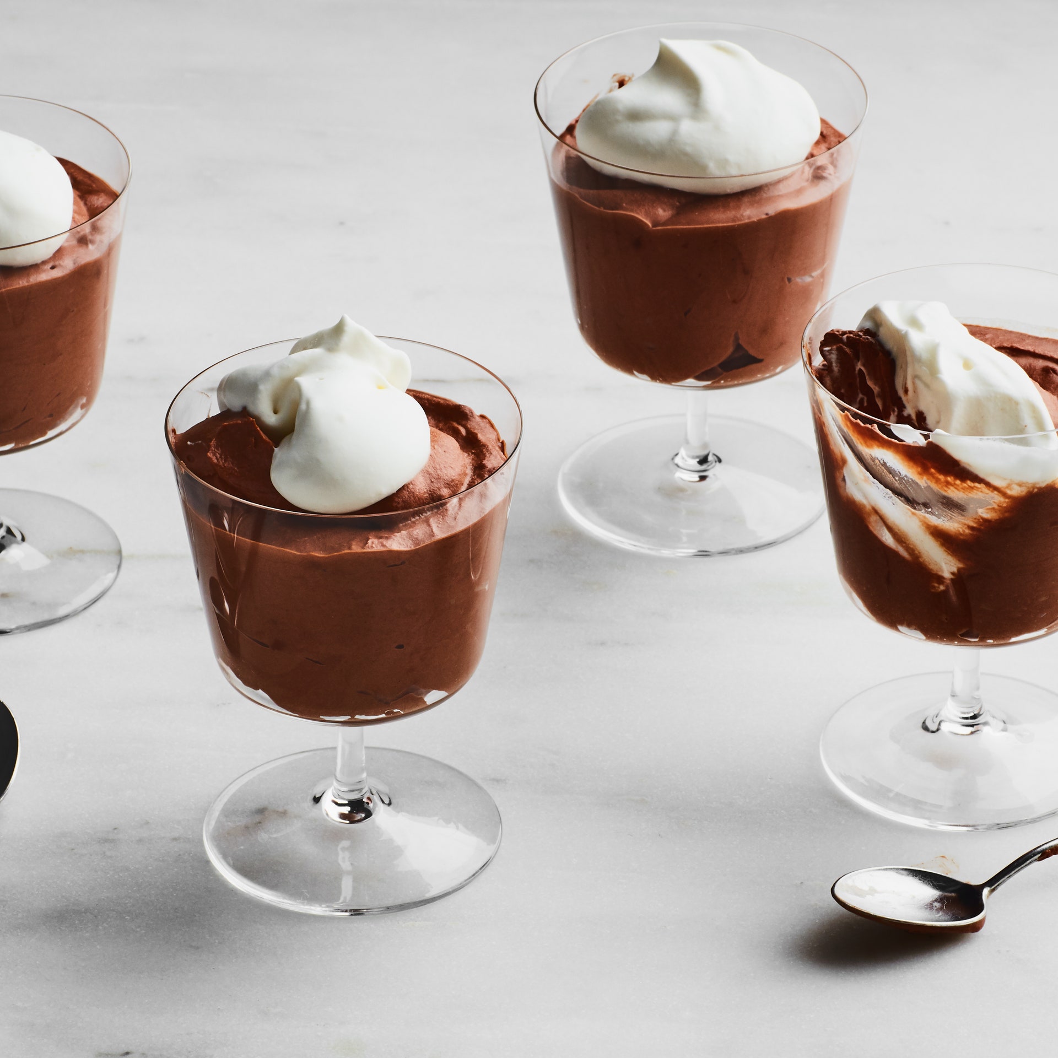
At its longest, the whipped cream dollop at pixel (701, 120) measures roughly seven centimetres.
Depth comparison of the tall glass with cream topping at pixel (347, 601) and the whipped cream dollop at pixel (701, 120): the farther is the whipped cream dollop.
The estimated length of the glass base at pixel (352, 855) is seven centimetres.
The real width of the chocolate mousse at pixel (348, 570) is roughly eight centimetres.
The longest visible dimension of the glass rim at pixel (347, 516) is eight centimetres.
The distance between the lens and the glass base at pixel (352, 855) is sixty-three centimetres.
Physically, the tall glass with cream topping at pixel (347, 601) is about thirteen centimetres in length.
